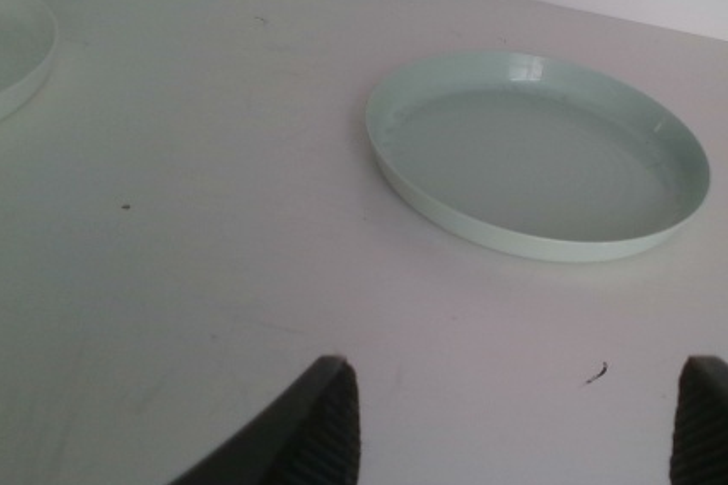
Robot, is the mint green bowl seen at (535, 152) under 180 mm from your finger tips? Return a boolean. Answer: false
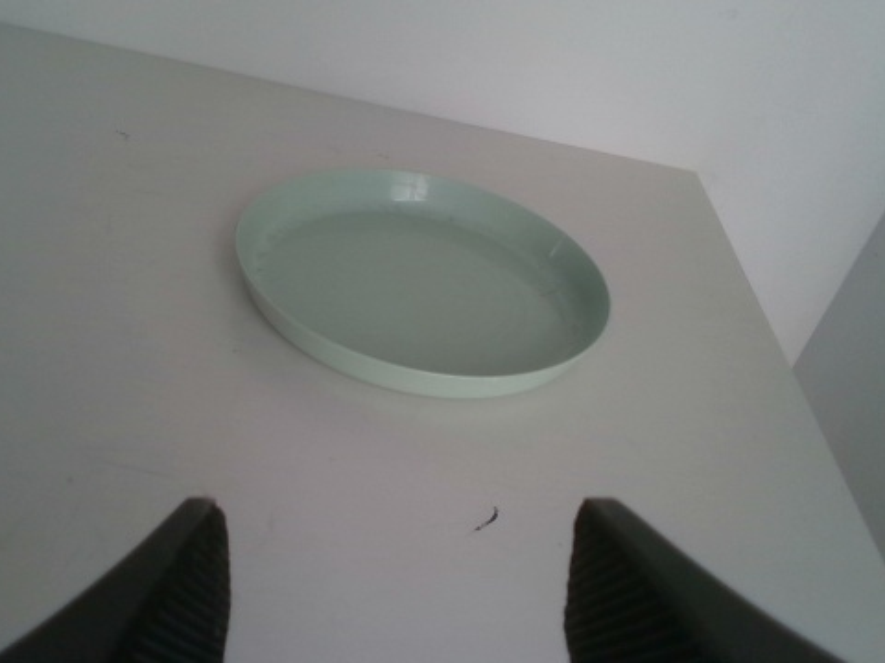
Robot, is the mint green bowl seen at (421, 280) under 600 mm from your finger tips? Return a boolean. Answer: true
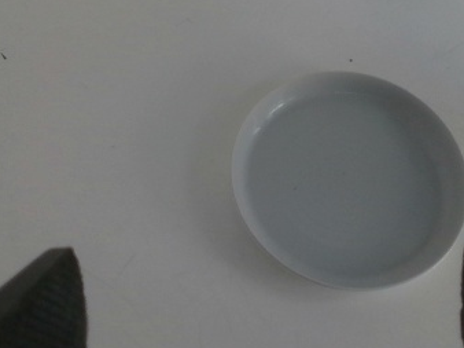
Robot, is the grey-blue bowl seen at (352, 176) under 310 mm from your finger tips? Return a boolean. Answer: false
